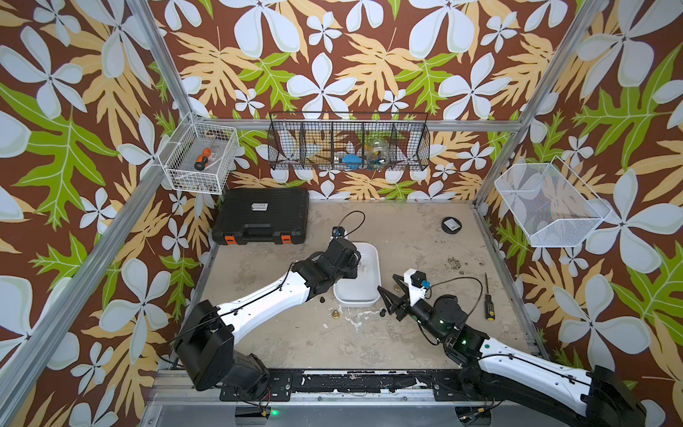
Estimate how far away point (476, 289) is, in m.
0.957
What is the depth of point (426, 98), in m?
0.890
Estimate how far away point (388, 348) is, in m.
0.829
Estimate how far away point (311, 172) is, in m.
1.147
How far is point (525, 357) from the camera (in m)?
0.528
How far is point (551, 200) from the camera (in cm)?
83.5
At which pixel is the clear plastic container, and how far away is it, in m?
(378, 153), 1.000 m
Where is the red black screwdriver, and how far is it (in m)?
(201, 161), 0.809 m
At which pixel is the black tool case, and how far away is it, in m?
(242, 215), 1.107 m
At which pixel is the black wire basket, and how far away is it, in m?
(321, 140), 1.010 m
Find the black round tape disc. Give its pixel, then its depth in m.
(450, 225), 1.127 m
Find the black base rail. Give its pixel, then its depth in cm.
(443, 385), 75.8 cm
